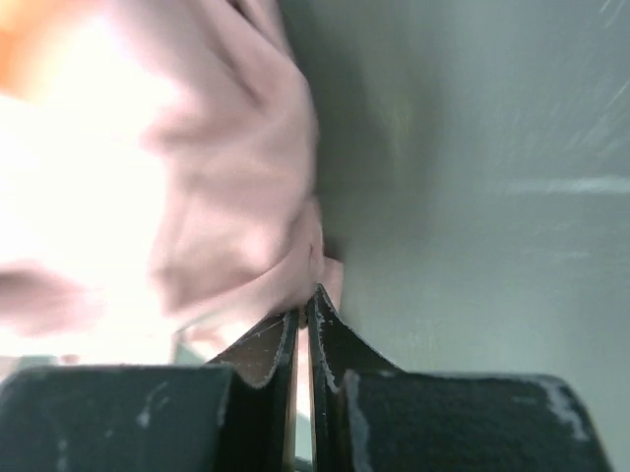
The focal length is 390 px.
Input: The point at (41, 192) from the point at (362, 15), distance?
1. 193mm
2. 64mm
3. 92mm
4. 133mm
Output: 4
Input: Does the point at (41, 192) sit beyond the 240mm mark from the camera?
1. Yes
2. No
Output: 2
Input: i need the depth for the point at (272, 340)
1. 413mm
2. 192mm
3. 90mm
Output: 3
